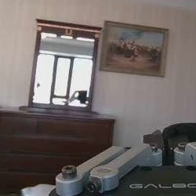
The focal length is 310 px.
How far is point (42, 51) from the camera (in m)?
3.501
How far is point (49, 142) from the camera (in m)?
3.066
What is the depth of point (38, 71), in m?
3.486
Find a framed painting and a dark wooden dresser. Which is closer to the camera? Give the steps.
Framed painting: pixel (134, 49), depth ≈ 377.8 cm
Dark wooden dresser: pixel (51, 146), depth ≈ 306.8 cm
Compare the depths: 306.8 < 377.8
Closer: dark wooden dresser
